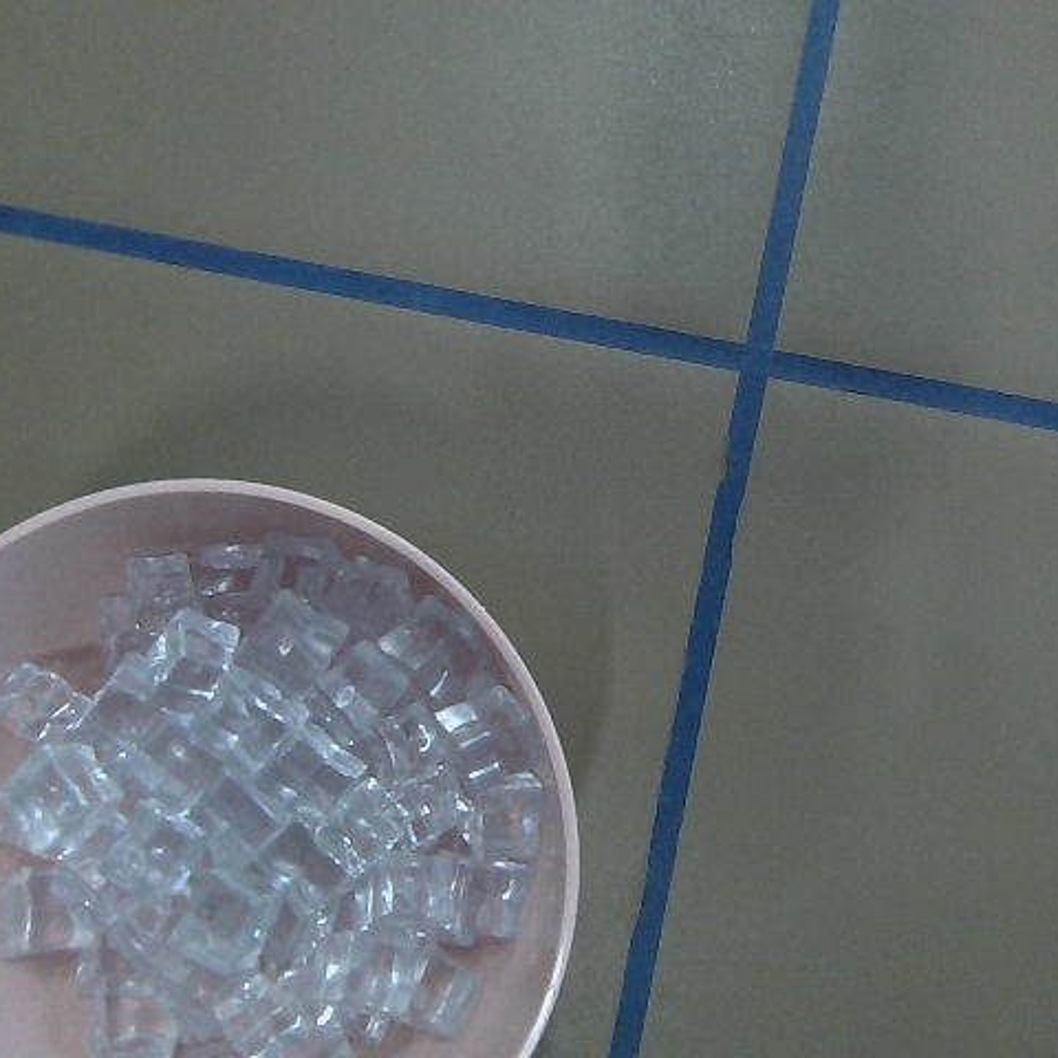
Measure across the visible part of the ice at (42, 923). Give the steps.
True size ≈ 2.5 cm
Edges: (35, 870), (47, 952)
Apparent size = √((47 - 35)² + (952 - 870)²) = 83 px
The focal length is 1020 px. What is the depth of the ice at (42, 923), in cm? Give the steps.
Depth = focal length · true size / apparent size = 1020 · 2.5 / 83 = 30.7 cm
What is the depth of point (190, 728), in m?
0.30
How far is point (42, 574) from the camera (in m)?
0.29
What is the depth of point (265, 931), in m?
0.30
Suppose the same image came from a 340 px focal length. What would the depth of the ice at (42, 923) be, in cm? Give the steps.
Depth = focal length · true size / apparent size = 340 · 2.5 / 83 = 10.2 cm
